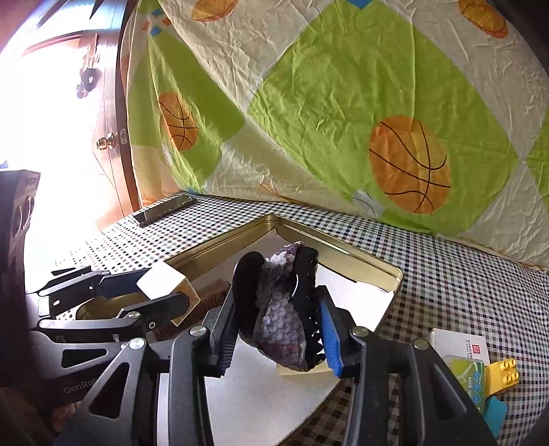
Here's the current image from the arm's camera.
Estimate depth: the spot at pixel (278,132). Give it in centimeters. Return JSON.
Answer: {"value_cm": 35.5}
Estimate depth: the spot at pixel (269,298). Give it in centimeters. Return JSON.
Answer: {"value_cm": 10.0}
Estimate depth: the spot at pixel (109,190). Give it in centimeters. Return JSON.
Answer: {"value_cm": 66.4}
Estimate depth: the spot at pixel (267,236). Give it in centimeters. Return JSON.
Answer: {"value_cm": 29.8}
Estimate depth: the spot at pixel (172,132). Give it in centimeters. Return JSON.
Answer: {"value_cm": 43.1}
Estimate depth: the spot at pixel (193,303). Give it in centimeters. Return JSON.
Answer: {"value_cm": 14.5}
